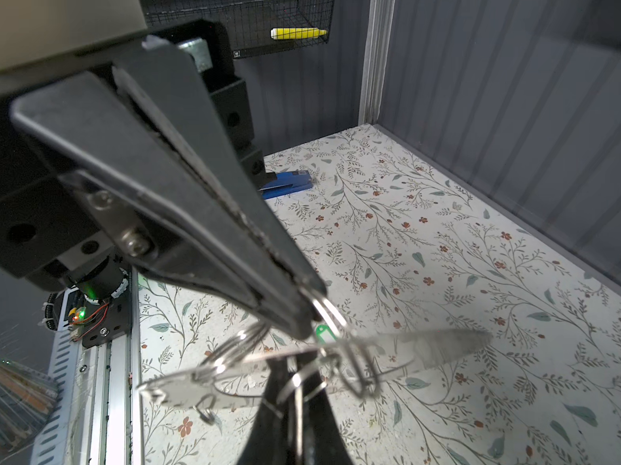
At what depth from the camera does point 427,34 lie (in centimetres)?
62.1

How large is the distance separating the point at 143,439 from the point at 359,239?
435 mm

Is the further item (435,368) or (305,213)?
(305,213)

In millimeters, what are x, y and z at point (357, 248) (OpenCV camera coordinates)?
(88, 28, 520)

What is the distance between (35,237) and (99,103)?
1.94 inches

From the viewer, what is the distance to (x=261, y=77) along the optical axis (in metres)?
0.662

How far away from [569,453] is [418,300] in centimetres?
21.2

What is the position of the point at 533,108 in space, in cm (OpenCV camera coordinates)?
(39.7, -20.8, 49.3)

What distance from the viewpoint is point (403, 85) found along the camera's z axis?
0.738 metres

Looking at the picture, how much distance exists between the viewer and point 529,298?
0.445 metres

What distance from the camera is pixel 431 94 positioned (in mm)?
669

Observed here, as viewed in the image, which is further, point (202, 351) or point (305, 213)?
point (305, 213)

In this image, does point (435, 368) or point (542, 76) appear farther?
point (542, 76)

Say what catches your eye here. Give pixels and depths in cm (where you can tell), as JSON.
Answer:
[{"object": "blue stapler", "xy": [287, 184], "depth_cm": 62.1}, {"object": "green tag", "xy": [322, 334]}]

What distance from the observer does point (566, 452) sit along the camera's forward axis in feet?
1.056

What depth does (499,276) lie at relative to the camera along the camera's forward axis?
47.2 centimetres

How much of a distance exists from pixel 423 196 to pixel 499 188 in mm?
159

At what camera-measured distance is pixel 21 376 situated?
1.047 feet
